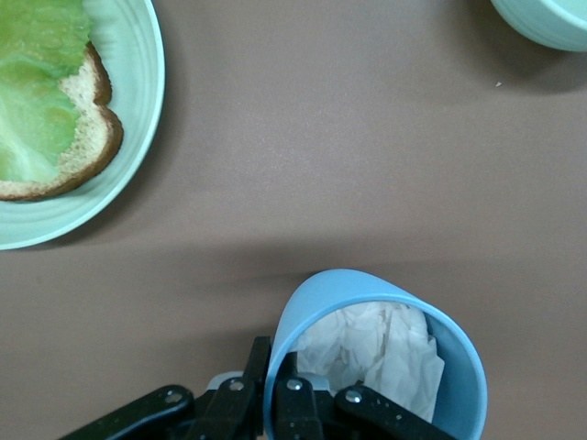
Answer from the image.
Looking at this photo, what's the depth of the held cup seen at (466, 374)? Give it in m. roughly 0.135 metres
What distance separates the spot at pixel (21, 297) from the camera? Give it in m. roughly 0.224 metres
What's the range from the camera to the spot at pixel (482, 245)? Give it in m. roughly 0.225 metres
Find the depth of the spot at pixel (178, 52). Give it in m. roughly 0.217 metres
Give an estimate of the distance between the held cup seen at (466, 374) and the spot at pixel (21, 297). Give it in m. roughly 0.256 metres
Of the spot at pixel (338, 357) and the spot at pixel (525, 96), is the latter farther from the camera? yes
How far back from the lens is the spot at pixel (227, 324)? Give it in m. roughly 0.226 metres
Using depth, how far is the spot at pixel (482, 245) from the spot at pixel (338, 357)? Give it in m. roughly 0.129 metres
